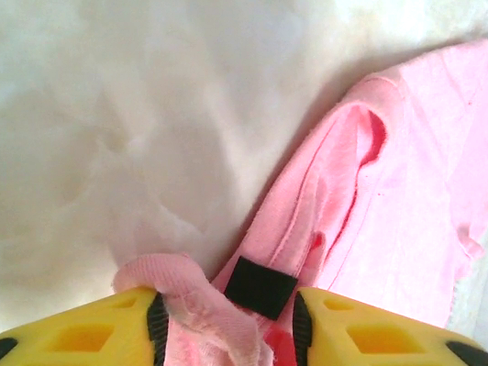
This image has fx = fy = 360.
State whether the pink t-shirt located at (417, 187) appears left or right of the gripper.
right
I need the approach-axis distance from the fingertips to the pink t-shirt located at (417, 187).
125 mm
